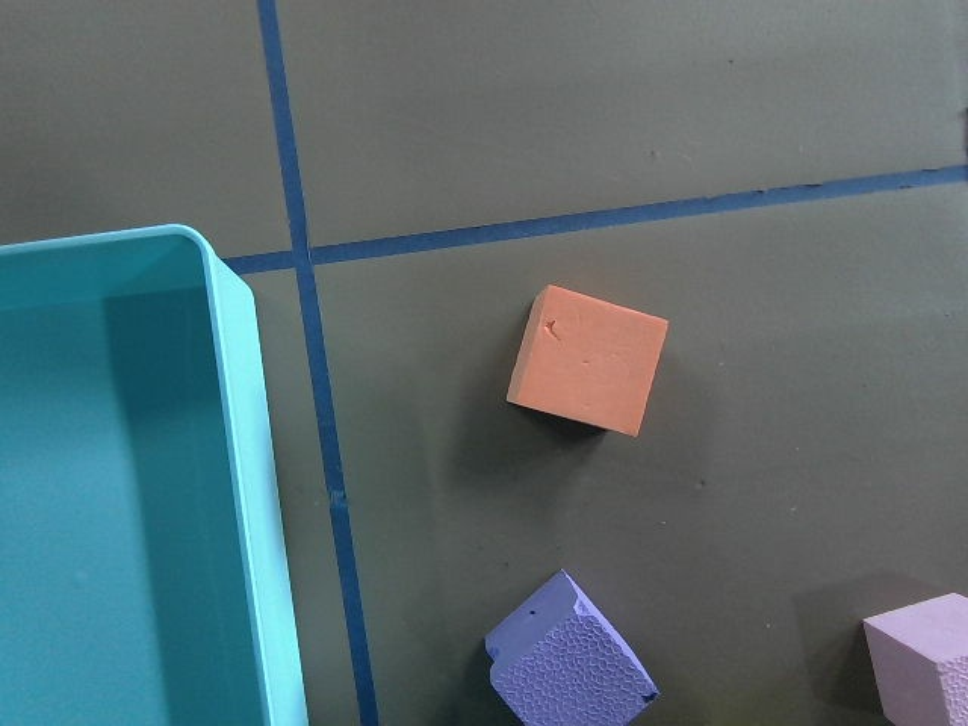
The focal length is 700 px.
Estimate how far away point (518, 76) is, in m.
0.400
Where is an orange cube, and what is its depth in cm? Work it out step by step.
Location: (587, 360)
Endpoints: (571, 419), (604, 301)
Apparent size = √((604 − 571)² + (419 − 301)²) = 123 px
True size ≈ 6.0 cm
Depth = focal length × true size / apparent size = 700 × 6.0 / 123 = 34.1 cm
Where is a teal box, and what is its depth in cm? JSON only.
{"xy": [135, 483], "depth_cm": 38.1}
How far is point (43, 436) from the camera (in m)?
0.378
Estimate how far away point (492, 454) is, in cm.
39.8
